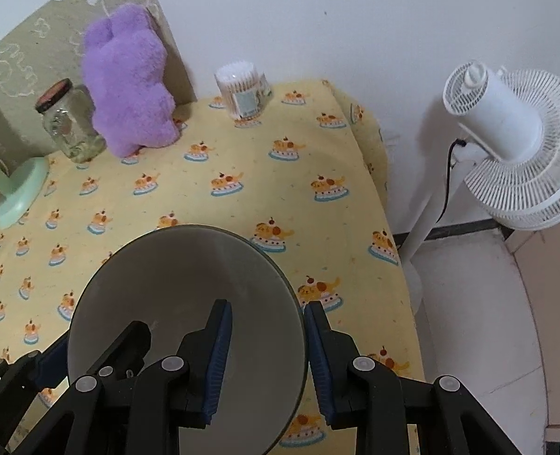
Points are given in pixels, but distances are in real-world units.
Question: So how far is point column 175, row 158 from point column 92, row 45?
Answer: 22.3 cm.

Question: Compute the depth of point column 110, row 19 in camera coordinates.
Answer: 27.2 cm.

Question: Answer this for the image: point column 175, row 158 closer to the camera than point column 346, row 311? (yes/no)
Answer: No.

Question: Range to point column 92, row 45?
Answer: 28.3 cm.

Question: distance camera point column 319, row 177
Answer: 31.3 cm.

